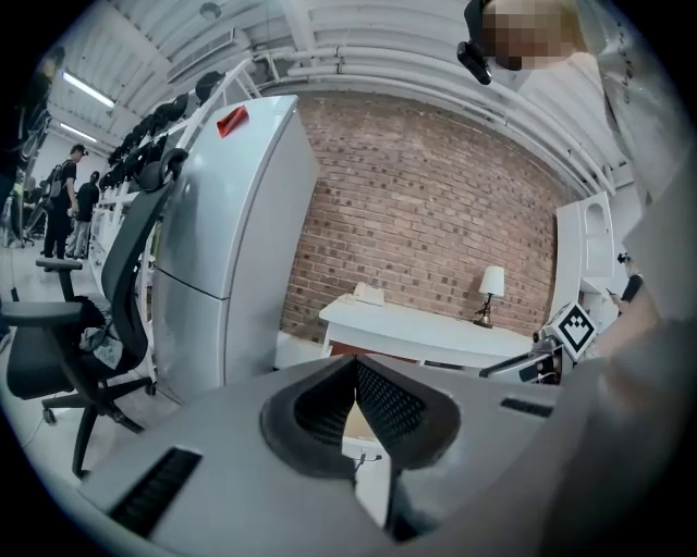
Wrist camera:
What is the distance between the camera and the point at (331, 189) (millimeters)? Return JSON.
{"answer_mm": 1043}
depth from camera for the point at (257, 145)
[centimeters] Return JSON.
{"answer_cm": 45.0}
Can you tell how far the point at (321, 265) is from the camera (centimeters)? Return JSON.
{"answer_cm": 104.6}
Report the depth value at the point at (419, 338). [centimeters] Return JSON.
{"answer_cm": 43.8}
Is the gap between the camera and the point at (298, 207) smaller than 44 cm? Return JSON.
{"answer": false}
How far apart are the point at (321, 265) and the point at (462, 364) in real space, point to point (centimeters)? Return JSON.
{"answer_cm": 89.4}
